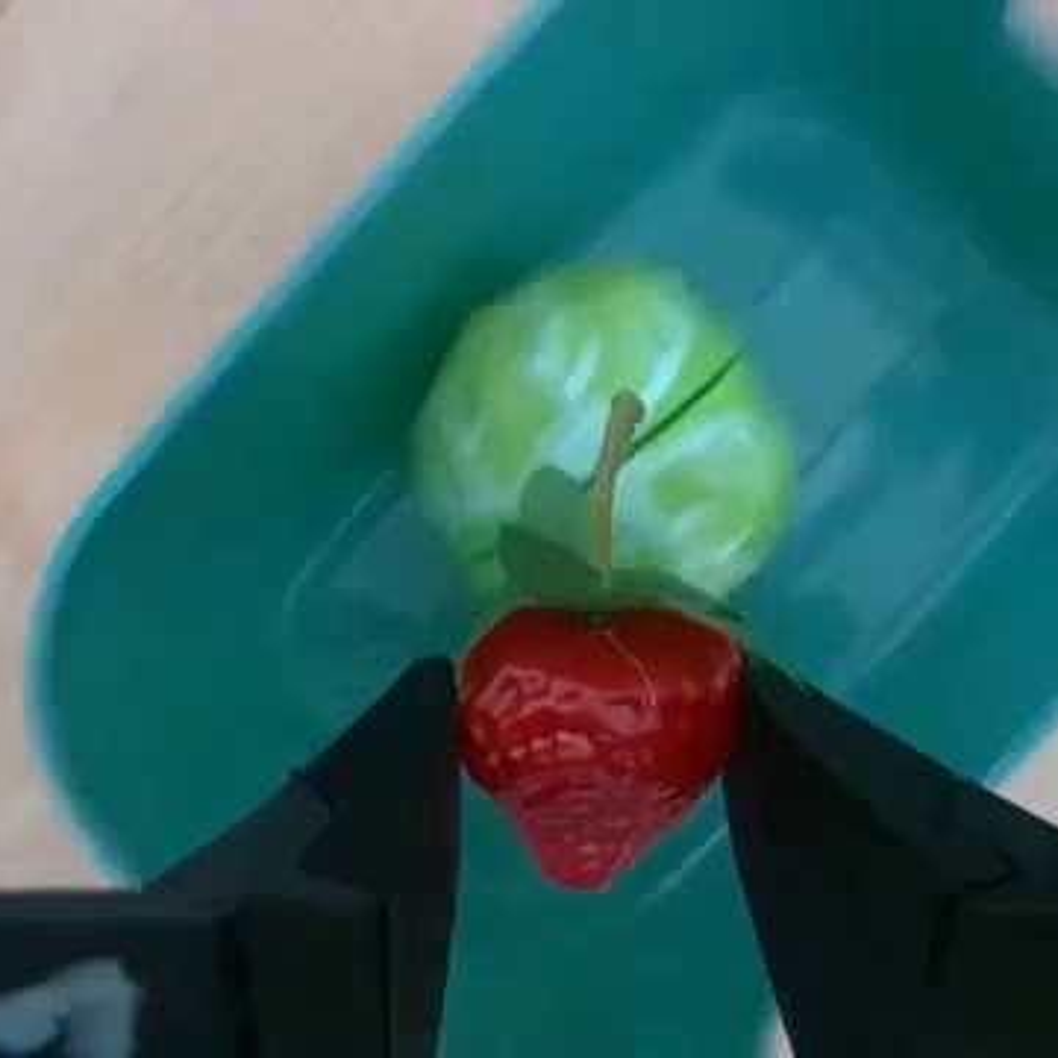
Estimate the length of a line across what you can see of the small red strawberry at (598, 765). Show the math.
Physical size ~ 2.8 cm
Opposite edges: (596, 886), (602, 625)
Size in the image = sqrt((602 - 596)**2 + (886 - 625)**2) = 261 px
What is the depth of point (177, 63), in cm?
16.4
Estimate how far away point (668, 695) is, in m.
0.091
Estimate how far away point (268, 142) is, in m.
0.163
